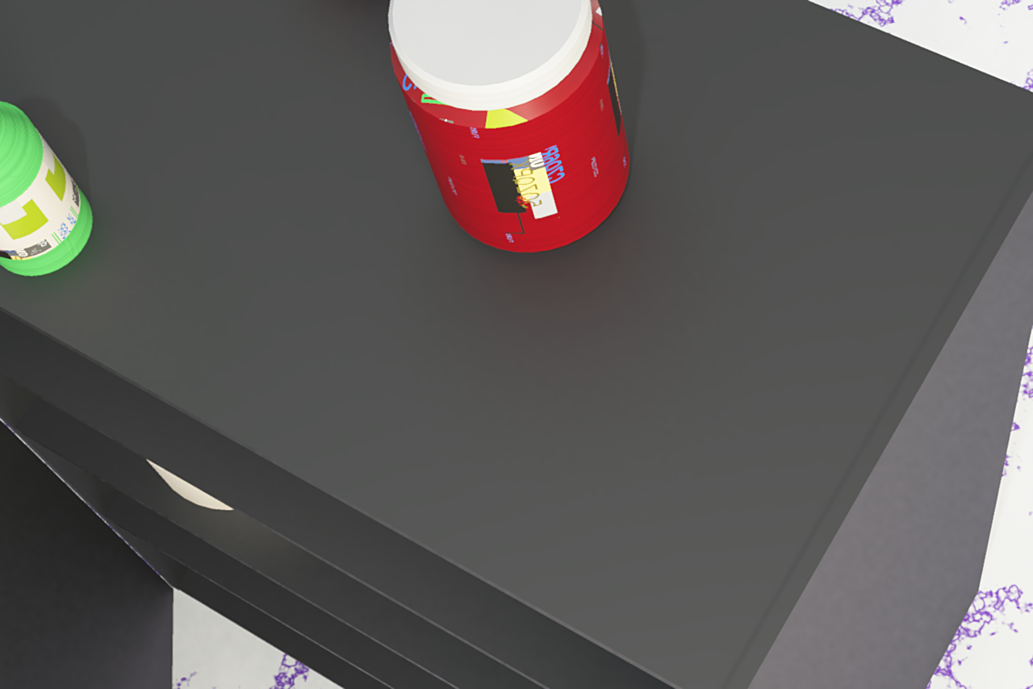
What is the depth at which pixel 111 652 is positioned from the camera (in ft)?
4.187

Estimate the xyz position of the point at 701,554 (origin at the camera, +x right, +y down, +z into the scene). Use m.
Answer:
(0.069, 0.079, 0.722)

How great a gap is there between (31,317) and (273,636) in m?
0.626

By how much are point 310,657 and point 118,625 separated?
0.153 meters

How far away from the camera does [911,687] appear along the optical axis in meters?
1.224

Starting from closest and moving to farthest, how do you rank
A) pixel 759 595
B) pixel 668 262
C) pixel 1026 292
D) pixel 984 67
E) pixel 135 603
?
pixel 759 595 < pixel 668 262 < pixel 1026 292 < pixel 135 603 < pixel 984 67

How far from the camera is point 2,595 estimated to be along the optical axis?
3.623 feet

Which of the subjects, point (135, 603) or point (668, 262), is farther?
point (135, 603)

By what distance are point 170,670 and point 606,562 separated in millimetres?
744

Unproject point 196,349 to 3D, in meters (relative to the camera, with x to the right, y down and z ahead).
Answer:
(-0.132, 0.002, 0.793)

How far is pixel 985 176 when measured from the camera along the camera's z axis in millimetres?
771

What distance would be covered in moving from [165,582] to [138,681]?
0.104m

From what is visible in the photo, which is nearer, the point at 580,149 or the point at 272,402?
the point at 580,149

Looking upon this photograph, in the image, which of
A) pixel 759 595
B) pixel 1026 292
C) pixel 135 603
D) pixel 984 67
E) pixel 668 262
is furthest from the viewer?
pixel 984 67

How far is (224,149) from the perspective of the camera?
832 millimetres

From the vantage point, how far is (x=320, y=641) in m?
1.224

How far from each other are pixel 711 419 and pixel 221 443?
0.299m

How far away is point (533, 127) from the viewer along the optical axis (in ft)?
2.291

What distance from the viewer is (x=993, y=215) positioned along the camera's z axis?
2.502 ft

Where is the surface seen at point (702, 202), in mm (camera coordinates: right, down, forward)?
(76, -58, 785)

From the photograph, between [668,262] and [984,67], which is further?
[984,67]

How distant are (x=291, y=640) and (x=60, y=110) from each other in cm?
62.6

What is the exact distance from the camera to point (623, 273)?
777 millimetres
